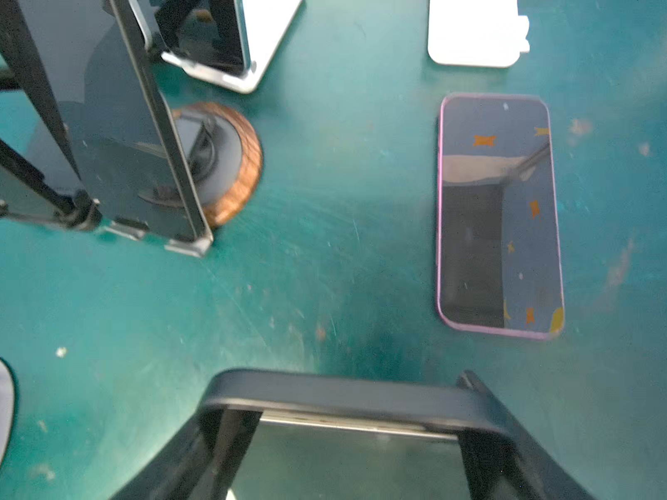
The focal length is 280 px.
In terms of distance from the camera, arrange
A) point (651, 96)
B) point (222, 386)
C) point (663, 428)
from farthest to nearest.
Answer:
point (651, 96), point (663, 428), point (222, 386)

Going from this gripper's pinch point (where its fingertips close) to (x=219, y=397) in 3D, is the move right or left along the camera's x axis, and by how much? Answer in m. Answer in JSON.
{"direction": "left", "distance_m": 0.028}

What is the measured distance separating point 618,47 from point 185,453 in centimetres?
34.0

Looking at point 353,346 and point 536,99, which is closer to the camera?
point 353,346

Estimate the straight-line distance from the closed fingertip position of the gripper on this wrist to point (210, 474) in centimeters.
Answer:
4.0

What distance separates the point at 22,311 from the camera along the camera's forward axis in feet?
0.647

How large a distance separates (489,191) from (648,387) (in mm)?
135

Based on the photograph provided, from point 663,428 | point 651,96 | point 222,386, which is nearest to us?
point 222,386

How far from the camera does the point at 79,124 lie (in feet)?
0.443

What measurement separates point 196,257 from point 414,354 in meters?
0.155

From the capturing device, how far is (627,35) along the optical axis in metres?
0.200

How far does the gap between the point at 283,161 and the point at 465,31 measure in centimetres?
16.5

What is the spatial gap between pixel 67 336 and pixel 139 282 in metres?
0.054

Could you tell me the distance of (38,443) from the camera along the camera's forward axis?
18.0cm

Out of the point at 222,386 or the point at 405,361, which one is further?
the point at 405,361

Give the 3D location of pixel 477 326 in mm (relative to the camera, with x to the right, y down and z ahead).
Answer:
(87, 43, 170)

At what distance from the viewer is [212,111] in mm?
206

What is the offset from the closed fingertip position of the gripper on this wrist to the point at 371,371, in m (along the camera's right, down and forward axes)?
(0.021, 0.023, 0.075)

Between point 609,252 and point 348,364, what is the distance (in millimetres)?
178

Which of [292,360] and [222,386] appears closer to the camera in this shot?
[222,386]

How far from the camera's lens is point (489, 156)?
0.622 ft

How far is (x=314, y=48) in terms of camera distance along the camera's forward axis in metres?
0.220

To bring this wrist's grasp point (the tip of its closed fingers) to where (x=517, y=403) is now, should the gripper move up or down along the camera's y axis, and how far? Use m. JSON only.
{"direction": "down", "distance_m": 0.037}

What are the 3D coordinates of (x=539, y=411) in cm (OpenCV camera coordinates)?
(11.7, 8.5, 16.2)

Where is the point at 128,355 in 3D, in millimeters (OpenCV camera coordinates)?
(-130, 62, 186)

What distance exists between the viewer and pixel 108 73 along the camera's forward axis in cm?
11.1

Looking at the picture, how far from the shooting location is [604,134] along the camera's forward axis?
18.8 centimetres
